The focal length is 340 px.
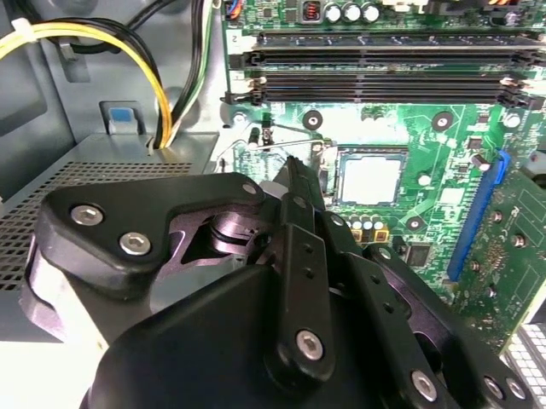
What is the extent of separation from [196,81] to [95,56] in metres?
0.067

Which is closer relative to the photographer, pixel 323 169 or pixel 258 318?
pixel 258 318

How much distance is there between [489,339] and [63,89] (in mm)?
307

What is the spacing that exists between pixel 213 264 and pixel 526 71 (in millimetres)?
190

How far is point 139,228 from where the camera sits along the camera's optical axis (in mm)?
76

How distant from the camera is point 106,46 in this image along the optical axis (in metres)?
0.190

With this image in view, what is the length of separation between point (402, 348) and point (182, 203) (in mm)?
64

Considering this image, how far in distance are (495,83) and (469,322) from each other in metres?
0.157

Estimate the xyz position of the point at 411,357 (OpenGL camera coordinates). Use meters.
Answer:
(0.030, -0.034, -0.073)

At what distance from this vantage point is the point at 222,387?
57 millimetres

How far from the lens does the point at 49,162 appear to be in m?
0.207

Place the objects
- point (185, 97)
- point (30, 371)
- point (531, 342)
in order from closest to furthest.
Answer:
point (30, 371)
point (185, 97)
point (531, 342)

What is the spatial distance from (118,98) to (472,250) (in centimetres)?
25.3

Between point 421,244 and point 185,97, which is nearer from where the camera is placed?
point 185,97

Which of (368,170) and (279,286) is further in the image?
(368,170)

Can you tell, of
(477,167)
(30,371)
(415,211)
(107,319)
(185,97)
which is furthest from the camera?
(415,211)

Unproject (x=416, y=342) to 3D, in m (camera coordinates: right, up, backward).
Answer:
(0.034, -0.033, -0.078)

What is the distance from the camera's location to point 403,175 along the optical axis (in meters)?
0.215

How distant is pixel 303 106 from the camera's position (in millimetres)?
196

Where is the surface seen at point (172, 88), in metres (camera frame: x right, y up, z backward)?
(-0.060, 0.069, -0.203)

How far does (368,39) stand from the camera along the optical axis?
156 mm

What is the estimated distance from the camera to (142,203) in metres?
0.084

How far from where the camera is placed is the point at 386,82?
181 mm
